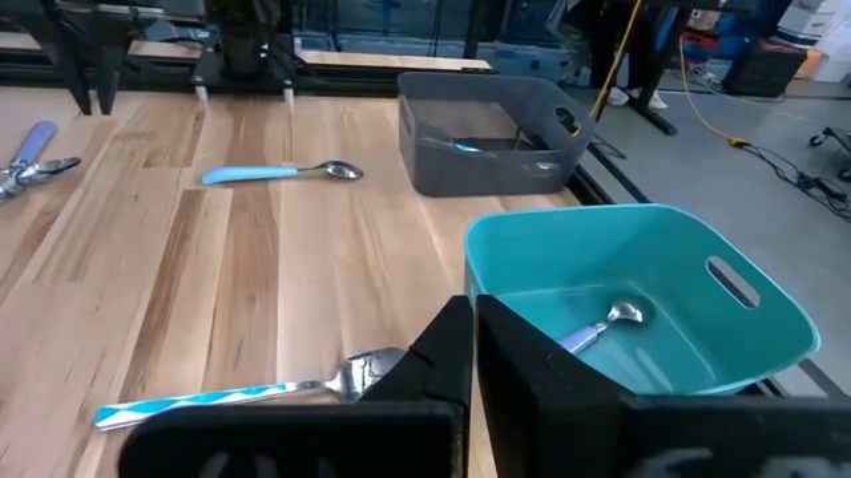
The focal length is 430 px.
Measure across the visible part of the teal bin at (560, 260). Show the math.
True span ≈ 20.0 cm
Edge pixels: (506, 213), (778, 370)
Span in pixels = √((778 - 506)² + (370 - 213)²) = 314 px
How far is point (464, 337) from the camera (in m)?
0.079
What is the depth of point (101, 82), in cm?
34.6
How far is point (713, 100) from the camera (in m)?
3.457
